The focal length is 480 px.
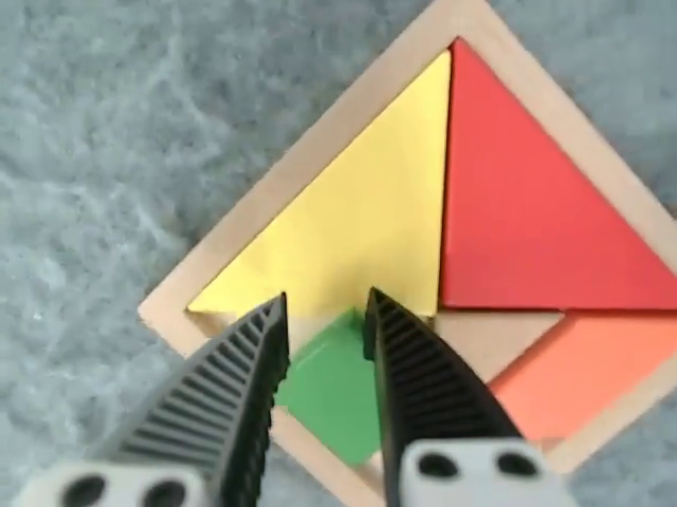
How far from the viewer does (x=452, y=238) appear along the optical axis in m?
0.122

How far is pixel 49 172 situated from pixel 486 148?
0.369 ft

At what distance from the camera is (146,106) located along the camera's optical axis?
0.404 feet

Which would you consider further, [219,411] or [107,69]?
[107,69]

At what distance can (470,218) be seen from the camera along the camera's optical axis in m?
0.121

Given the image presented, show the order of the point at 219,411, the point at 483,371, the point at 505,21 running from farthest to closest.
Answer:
the point at 483,371
the point at 505,21
the point at 219,411

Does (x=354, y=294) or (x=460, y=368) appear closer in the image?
(x=460, y=368)

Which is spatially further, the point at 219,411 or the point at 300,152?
the point at 300,152

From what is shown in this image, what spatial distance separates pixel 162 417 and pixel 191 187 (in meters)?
0.063

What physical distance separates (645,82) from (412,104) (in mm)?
54

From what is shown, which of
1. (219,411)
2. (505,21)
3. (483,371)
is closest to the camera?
(219,411)

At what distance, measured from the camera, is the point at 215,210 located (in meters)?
0.129

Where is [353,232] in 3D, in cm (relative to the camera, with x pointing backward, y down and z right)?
(-12.3, -0.4, 0.7)

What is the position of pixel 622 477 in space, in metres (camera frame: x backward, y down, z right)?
(-0.142, 0.068, 0.087)

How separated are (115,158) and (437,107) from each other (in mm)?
83

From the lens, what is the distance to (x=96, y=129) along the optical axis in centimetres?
12.5

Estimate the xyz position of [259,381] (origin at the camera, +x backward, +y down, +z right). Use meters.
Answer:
(-0.097, 0.027, -0.014)

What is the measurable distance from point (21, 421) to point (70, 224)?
66 mm

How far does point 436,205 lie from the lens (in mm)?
121

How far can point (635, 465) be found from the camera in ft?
0.462

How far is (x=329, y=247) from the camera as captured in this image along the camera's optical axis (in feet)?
0.407

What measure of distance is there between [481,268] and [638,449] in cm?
7.5

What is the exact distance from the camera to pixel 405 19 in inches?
4.56
